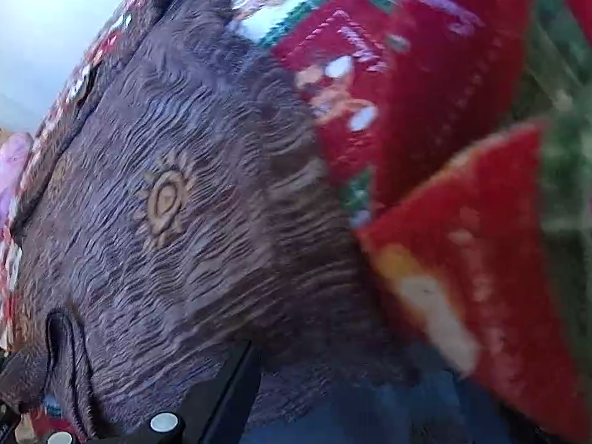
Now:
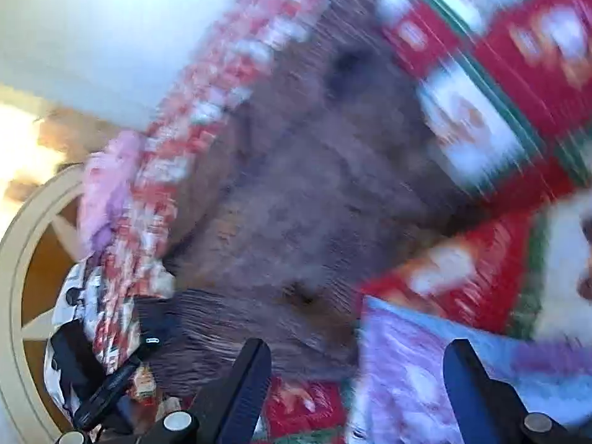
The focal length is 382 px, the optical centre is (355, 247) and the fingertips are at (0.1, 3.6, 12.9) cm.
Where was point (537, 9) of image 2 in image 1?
out of view
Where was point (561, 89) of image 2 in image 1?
out of view
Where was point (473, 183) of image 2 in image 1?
[264, 41]
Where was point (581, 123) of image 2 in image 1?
out of view
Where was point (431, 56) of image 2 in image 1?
out of view
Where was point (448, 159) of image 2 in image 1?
[243, 24]
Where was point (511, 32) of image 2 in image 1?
out of view
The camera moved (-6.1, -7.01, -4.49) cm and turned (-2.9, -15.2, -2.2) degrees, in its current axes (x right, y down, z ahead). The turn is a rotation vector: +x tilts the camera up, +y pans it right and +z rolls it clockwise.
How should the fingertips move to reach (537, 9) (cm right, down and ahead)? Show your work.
Match in image 1: out of view, so can't triangulate
Depth by eye ≈ 17.4 cm
Right of the camera ≈ 10.8 cm
Down from the camera ≈ -14.1 cm
From the fingertips = (right, down, depth) − fingertips = (10.8, -14.1, 17.4) − (0.1, 3.6, 12.9) = (10.7, -17.7, 4.5) cm
Would closing now pinch that exact spot? no
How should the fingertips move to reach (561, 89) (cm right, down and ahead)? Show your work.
Match in image 1: out of view, so can't triangulate
Depth by eye ≈ 16.3 cm
Right of the camera ≈ 10.6 cm
Down from the camera ≈ -8.1 cm
From the fingertips = (right, down, depth) − fingertips = (10.6, -8.1, 16.3) − (0.1, 3.6, 12.9) = (10.5, -11.7, 3.4) cm
Would closing now pinch that exact spot? no
